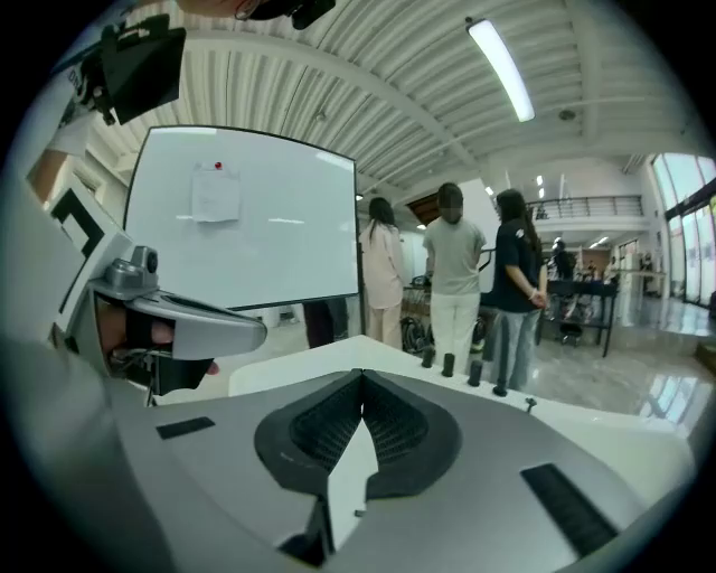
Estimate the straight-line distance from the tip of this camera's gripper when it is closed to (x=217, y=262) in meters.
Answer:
0.747

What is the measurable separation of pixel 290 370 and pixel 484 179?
349.3 cm

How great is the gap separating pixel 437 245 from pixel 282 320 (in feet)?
10.611

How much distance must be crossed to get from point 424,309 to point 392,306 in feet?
7.640

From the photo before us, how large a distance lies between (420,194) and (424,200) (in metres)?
0.734

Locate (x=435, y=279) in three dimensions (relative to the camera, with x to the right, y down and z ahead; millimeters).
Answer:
(504, -64, 1099)

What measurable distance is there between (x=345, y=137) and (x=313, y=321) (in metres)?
2.459

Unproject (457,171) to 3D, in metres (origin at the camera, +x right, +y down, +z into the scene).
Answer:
(1.695, -2.091, 2.425)

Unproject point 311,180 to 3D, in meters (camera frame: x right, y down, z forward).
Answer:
(-0.267, -0.571, 0.783)

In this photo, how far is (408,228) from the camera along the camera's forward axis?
5.007 m

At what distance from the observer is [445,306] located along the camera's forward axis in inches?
41.76

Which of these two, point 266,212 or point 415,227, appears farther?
point 415,227

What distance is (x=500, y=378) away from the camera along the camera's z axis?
0.400m

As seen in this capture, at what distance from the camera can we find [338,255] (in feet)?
3.027

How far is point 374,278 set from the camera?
51.22 inches

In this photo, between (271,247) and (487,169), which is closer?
(271,247)

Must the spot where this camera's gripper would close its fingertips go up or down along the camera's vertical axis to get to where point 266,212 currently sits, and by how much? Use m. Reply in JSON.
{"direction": "up", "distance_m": 0.400}

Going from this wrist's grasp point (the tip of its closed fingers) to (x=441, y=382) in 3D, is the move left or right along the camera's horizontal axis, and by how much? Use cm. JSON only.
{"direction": "right", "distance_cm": 29.1}

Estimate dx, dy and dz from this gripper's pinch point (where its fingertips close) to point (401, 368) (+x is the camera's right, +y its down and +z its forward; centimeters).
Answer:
(16.7, 27.7, 54.0)

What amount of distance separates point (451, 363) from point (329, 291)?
66.5cm

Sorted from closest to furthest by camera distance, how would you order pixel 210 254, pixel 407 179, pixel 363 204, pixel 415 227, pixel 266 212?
pixel 210 254 < pixel 266 212 < pixel 407 179 < pixel 363 204 < pixel 415 227

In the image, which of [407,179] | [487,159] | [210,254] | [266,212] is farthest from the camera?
[407,179]

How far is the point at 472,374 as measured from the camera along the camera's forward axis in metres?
0.477

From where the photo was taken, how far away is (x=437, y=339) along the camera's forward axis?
1.146 meters

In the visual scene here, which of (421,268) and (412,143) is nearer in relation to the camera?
(412,143)

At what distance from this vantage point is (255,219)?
2.094 ft

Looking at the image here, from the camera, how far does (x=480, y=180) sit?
2.424 meters
